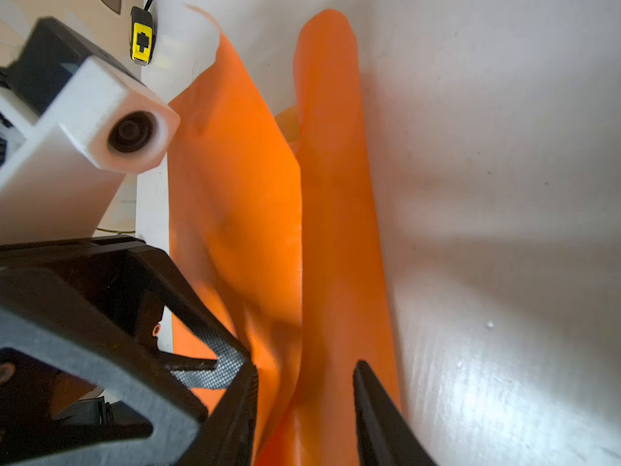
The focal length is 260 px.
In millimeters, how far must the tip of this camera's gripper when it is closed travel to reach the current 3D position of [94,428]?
87

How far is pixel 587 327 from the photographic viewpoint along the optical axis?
9.9 centimetres

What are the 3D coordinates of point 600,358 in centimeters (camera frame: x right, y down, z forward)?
(10.3, 4.2, 9.8)

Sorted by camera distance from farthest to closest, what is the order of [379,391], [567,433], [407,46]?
[407,46] → [567,433] → [379,391]

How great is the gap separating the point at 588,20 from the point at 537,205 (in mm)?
63

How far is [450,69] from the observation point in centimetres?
12.6

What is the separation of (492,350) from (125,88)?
0.180 metres

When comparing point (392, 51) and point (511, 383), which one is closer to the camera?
point (511, 383)

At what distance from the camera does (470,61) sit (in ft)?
0.394

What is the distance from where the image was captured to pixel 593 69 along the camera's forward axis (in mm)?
95

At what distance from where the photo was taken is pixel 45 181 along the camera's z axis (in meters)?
0.105

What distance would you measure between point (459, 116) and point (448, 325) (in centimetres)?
9.3

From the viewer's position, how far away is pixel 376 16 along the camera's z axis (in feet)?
0.492

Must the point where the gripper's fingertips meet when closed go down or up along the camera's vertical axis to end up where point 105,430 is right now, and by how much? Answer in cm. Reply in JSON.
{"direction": "down", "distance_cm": 2.3}

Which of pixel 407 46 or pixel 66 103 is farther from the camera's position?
pixel 407 46

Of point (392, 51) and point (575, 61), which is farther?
point (392, 51)

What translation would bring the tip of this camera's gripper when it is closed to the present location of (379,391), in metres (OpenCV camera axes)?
(0.023, -0.005, -0.016)

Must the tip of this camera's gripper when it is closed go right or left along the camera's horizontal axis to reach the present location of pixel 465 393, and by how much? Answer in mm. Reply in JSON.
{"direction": "right", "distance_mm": 75}

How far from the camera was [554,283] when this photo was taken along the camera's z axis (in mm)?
105

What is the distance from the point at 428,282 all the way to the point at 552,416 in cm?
6.3

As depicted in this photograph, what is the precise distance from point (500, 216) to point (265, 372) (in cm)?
12.5

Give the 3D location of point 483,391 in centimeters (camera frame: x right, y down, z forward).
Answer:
(7.8, 6.6, 12.1)

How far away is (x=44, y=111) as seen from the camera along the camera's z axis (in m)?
0.103

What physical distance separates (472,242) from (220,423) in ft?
0.391

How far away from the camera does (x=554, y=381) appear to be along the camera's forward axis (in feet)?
0.347

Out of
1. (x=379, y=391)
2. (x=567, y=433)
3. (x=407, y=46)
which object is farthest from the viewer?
(x=407, y=46)

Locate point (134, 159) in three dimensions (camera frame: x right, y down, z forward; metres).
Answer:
(-0.077, -0.030, 0.111)
